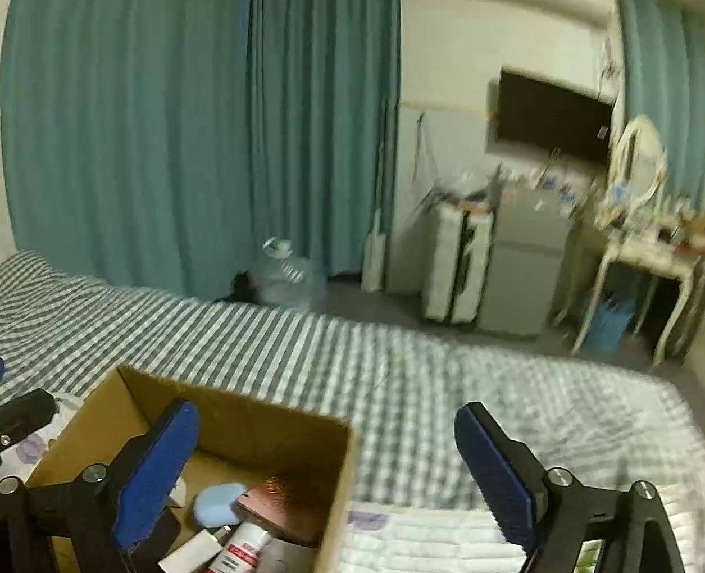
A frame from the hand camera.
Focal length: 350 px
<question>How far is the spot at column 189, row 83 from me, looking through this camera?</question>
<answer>1.30m</answer>
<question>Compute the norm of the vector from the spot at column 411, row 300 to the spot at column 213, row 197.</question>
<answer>1.31m</answer>
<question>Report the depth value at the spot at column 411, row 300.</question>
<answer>2.12m</answer>
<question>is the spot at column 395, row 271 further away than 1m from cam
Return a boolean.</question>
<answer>True</answer>
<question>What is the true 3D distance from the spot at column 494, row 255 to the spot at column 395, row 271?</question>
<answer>0.73m</answer>
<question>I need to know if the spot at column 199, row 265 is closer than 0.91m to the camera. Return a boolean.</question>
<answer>False</answer>
